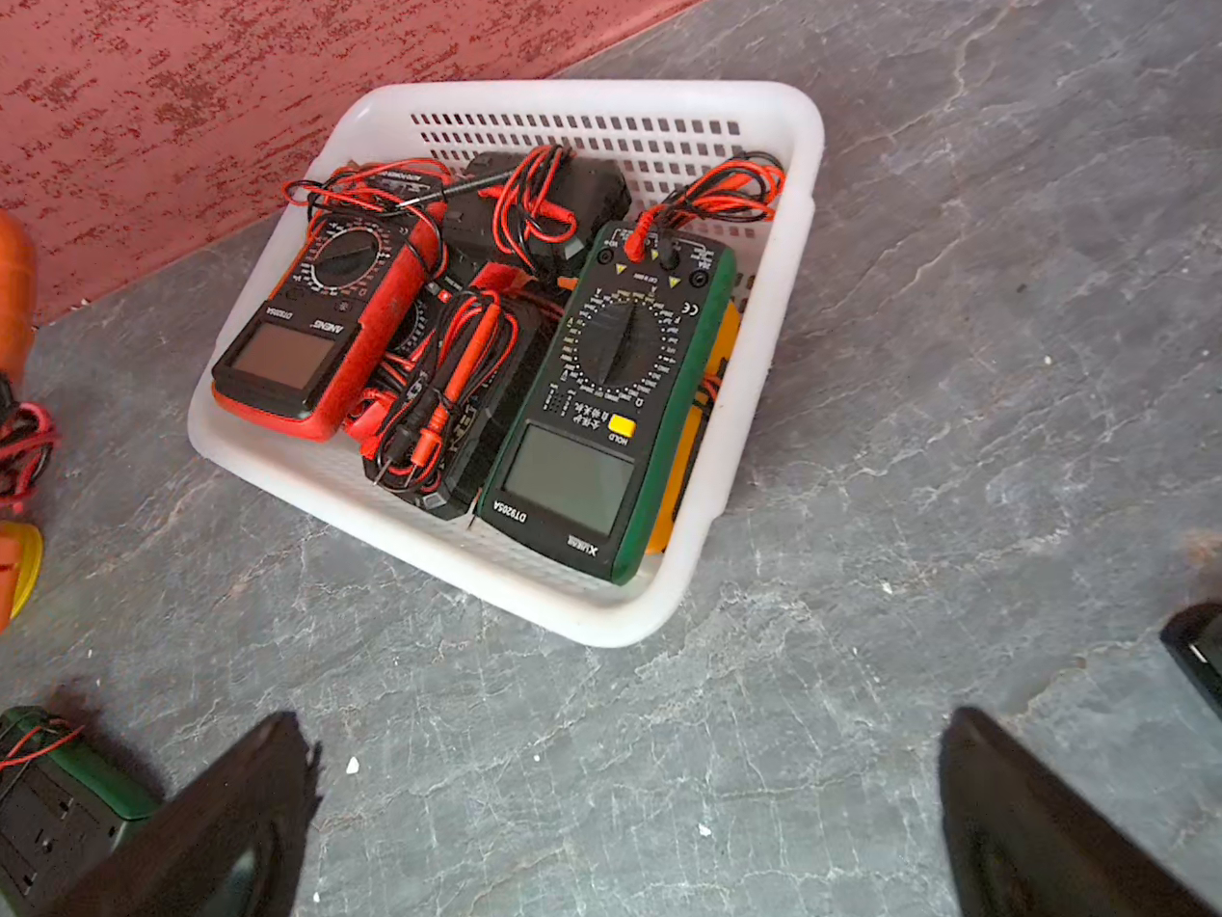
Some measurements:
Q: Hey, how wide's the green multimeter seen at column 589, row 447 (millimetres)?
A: 80 millimetres
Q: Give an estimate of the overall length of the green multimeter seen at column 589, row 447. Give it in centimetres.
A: 16.4 centimetres
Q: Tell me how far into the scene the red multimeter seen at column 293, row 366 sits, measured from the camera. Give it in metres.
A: 0.377 metres
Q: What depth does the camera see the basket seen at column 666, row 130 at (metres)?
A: 0.368 metres
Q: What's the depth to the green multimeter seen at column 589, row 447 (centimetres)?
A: 32.1 centimetres
